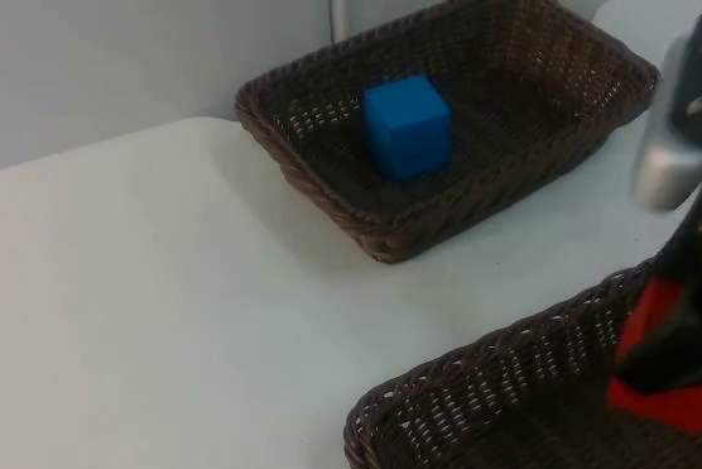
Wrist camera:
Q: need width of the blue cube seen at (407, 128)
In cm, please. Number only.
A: 7
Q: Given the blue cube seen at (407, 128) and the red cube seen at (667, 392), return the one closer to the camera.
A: red cube
